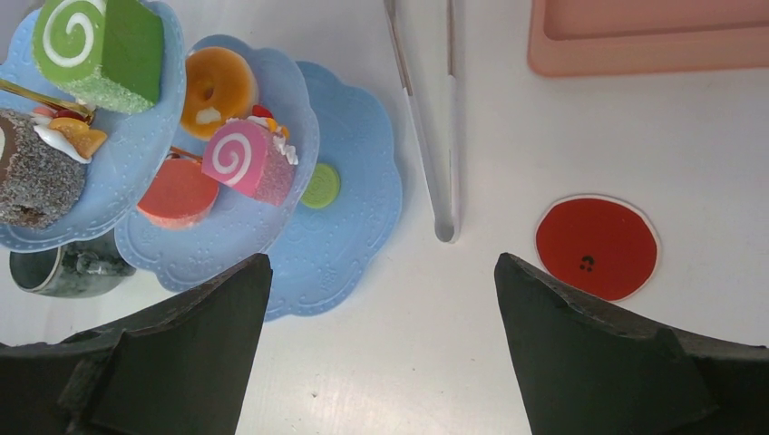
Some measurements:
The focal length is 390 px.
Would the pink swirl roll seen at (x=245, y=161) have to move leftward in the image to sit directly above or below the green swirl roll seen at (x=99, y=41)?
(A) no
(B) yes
B
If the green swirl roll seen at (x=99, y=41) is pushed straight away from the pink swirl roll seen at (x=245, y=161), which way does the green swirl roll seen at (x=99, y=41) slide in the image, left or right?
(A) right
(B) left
B
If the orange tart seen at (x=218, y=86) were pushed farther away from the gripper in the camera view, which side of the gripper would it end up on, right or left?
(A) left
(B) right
A
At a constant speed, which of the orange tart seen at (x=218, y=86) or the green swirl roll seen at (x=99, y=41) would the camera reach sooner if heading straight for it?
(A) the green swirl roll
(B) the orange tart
A
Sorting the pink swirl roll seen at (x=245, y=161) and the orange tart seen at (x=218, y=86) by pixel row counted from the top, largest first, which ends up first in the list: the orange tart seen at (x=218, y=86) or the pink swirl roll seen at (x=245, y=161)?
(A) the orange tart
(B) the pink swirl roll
B
